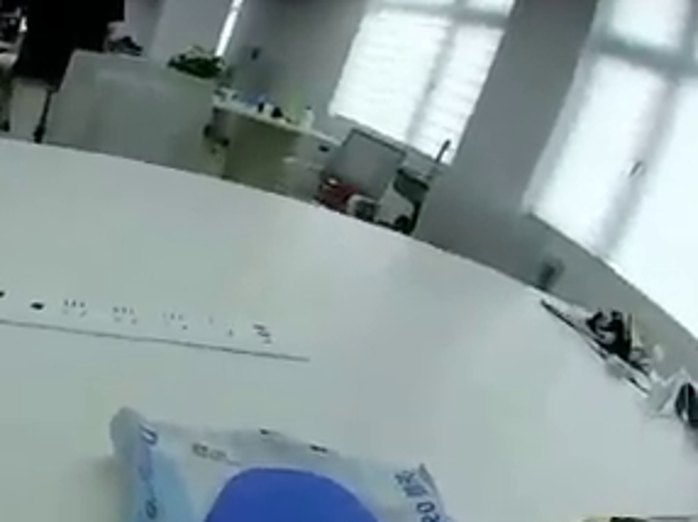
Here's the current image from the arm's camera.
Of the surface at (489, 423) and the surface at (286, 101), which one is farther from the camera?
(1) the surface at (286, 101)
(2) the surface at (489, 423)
(1)
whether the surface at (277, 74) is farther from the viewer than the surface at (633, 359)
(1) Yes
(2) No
(1)
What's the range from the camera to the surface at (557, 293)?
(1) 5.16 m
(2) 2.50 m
(2)
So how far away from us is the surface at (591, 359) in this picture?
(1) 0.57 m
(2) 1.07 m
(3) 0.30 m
(2)
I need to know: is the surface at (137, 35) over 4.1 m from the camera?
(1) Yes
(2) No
(1)
